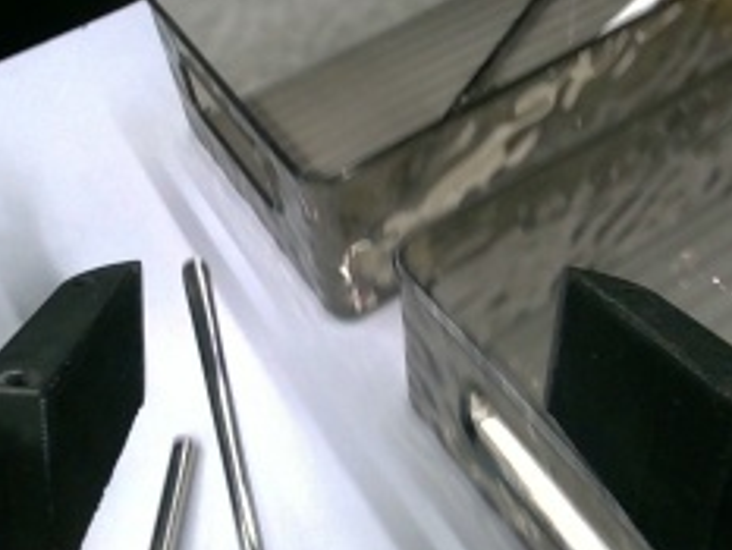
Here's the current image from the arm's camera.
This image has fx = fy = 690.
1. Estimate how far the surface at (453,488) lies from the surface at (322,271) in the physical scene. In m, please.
approx. 0.082 metres
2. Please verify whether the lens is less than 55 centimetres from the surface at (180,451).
yes
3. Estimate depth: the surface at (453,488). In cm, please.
approx. 21.8 centimetres
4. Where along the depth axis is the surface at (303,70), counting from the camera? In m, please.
approx. 0.355 metres
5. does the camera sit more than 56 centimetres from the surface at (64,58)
no
